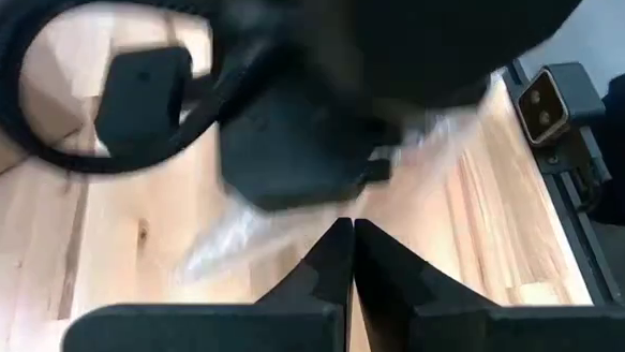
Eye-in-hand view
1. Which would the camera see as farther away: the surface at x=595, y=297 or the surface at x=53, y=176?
The surface at x=53, y=176, it's more distant.
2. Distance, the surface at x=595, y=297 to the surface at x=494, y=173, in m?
About 0.105 m apart.
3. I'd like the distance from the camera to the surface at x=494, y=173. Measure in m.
It's 0.266 m away.
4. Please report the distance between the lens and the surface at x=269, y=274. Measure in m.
0.255 m.
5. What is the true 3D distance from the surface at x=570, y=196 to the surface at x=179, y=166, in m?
My estimate is 0.306 m.
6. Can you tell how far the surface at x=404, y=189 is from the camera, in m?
That's 0.268 m.
